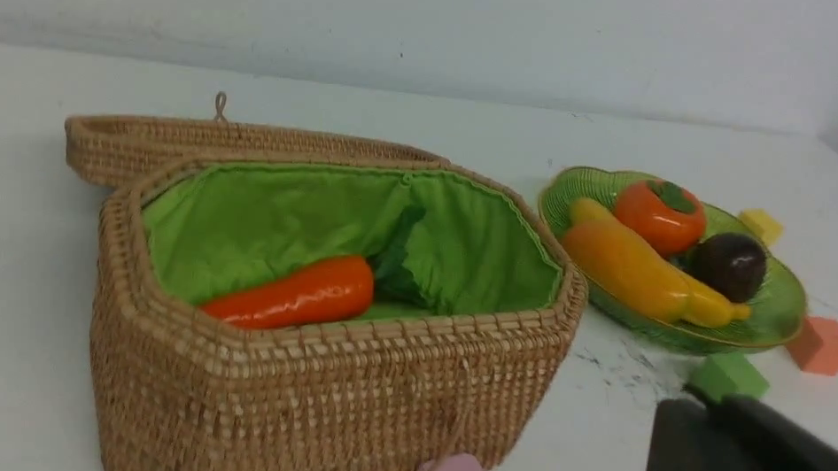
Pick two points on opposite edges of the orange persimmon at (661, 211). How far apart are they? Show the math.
Actual size ≈ 7.9 cm
Edge pixels: (630, 186), (697, 242)
Size in the image = √((697 - 630)² + (242 - 186)²) = 87 px
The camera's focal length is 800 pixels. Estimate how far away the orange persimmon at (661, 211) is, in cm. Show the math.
Depth = focal length × actual size / size in the image = 800 × 7.9 / 87 = 72.6 cm
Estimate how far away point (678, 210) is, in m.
0.74
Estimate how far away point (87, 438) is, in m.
0.45
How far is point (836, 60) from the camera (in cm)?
109.2
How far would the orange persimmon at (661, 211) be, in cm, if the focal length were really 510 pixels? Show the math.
Depth = focal length × actual size / size in the image = 510 × 7.9 / 87 = 46.3 cm
